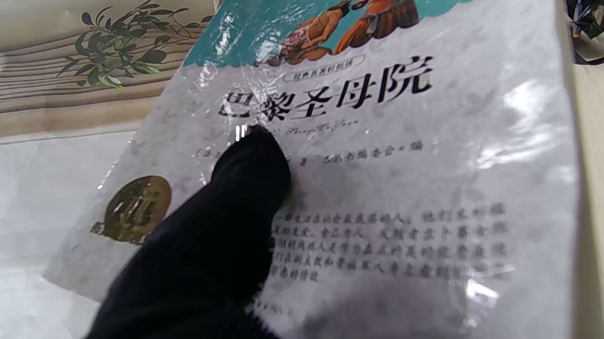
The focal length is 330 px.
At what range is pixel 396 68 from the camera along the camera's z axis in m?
0.120

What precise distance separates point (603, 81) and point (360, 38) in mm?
276

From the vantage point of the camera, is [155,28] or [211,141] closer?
[211,141]

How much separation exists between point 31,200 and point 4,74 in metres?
0.355

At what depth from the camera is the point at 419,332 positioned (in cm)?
7.3

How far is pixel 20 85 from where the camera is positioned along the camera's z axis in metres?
0.731

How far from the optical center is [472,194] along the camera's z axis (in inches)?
3.34

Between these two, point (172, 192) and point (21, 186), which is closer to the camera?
point (172, 192)

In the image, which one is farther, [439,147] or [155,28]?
[155,28]

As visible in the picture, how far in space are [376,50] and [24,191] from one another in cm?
75.3

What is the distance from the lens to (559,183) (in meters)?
0.077

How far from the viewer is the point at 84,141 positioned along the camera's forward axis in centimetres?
66.1

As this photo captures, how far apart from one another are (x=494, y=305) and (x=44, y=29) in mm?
1056

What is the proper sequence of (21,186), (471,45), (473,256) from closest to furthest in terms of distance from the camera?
(473,256), (471,45), (21,186)

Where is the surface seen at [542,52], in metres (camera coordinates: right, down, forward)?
(0.071, -0.034, 0.097)

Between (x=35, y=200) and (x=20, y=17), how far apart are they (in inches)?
20.91

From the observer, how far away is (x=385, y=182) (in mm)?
95

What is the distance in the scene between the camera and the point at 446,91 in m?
0.105

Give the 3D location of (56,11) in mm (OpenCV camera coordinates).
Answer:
(-619, -398, 817)

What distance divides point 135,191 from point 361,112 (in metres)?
0.094

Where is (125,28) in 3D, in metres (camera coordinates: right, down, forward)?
(-0.421, -0.336, 0.779)

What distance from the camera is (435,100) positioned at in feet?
0.344

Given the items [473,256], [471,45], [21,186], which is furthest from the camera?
[21,186]
